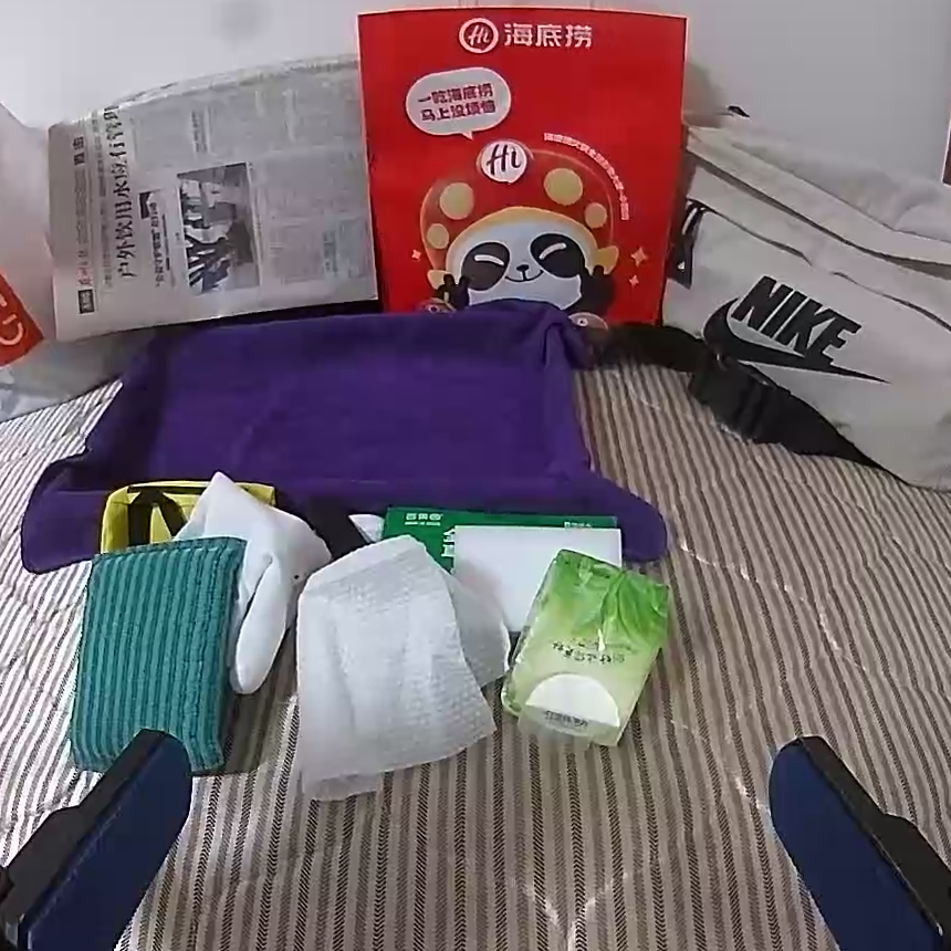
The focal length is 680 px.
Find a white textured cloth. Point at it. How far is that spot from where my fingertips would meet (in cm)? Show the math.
Where the fingertips would meet: pixel (486, 729), depth ≈ 12.9 cm
White textured cloth: pixel (397, 646), depth ≈ 28.6 cm
Ahead = object depth − fingertip depth = 28.6 − 12.9 = 15.7 cm
Right of the fingertips ≈ -3.7 cm
Down from the fingertips ≈ 0.8 cm
Straight-line distance = √(ahead² + right² + down²) = √(15.7² + (-3.7)² + 0.8²) = 16.1 cm
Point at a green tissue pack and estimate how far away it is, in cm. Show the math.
Pixel: (599, 620)
Opposite edges: (556, 731), (620, 567)
Size in the image = √((620 − 556)² + (731 − 567)²) = 176 px
True size ≈ 7.5 cm
Depth = focal length × true size ÷ size in the image = 680 × 7.5 ÷ 176 = 29.0 cm
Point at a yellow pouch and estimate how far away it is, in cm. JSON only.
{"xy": [138, 515], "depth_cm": 34.6}
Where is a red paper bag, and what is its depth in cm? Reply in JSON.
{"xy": [525, 136], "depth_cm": 42.3}
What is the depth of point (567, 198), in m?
0.449
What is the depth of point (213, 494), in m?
0.331
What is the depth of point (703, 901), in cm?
23.6
